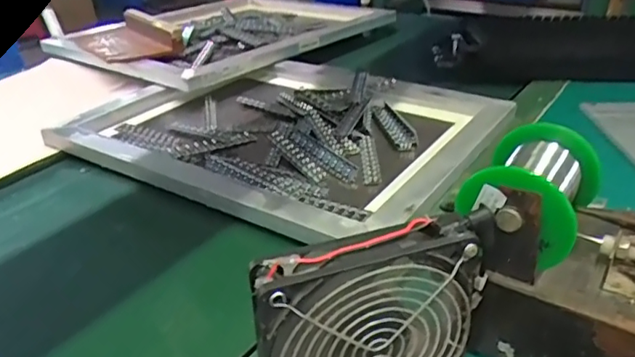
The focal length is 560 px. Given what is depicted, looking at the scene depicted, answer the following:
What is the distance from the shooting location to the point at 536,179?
307 mm

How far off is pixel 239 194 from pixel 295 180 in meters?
0.067

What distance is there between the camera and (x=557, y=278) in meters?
0.343

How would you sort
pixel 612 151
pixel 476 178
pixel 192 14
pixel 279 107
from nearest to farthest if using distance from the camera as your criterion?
pixel 476 178 → pixel 612 151 → pixel 279 107 → pixel 192 14

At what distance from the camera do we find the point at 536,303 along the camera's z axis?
0.335m

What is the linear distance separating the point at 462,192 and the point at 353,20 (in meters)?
0.855

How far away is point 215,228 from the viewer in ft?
1.761

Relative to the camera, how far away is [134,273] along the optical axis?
47.6cm

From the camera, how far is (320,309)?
276 mm

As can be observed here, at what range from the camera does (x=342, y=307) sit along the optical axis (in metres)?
0.280

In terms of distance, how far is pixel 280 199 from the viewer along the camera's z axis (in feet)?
1.705

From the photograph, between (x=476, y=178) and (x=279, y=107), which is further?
(x=279, y=107)

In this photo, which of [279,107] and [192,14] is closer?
[279,107]

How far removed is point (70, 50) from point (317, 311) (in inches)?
34.00

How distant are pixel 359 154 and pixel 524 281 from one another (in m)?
0.321

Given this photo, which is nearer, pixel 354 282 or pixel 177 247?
pixel 354 282

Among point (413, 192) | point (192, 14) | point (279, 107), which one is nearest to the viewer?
point (413, 192)

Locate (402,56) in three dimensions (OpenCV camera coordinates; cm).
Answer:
(15.9, -23.0, 105.4)

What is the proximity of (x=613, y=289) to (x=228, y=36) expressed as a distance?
76.9 centimetres

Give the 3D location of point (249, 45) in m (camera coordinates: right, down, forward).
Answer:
(-0.114, -0.224, 0.942)

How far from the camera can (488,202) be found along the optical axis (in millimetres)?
335

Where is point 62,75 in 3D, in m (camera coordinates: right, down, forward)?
(-0.418, -0.168, 0.917)

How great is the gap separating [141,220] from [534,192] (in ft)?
1.241
